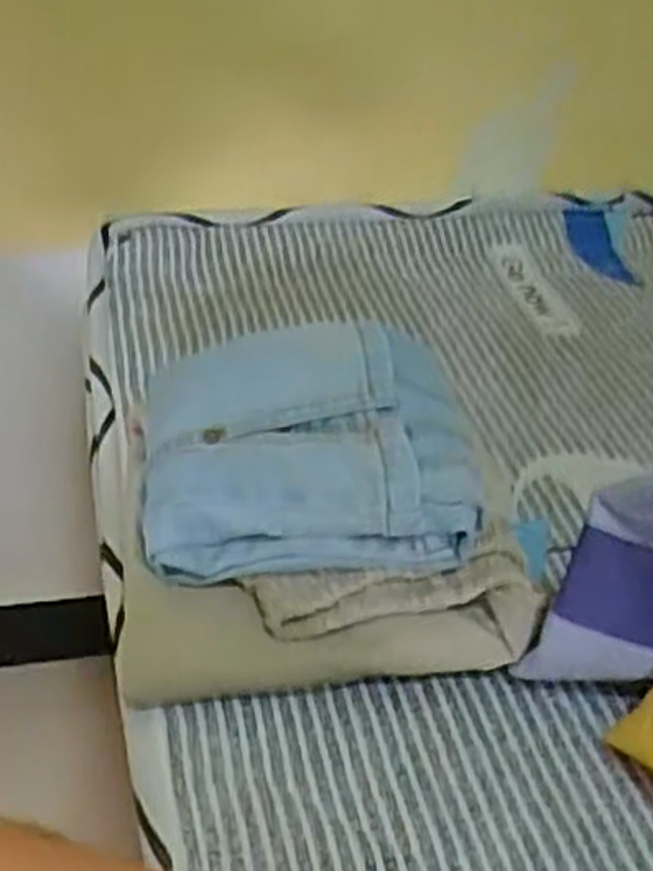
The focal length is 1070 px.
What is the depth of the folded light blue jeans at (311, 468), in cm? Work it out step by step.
Opposite edges: (143, 461), (479, 461)
Actual size: about 16.8 cm
Size in the image = 479 - 143 = 336 px
Distance = focal length * actual size / size in the image = 1070 * 16.8 / 336 = 53.5 cm
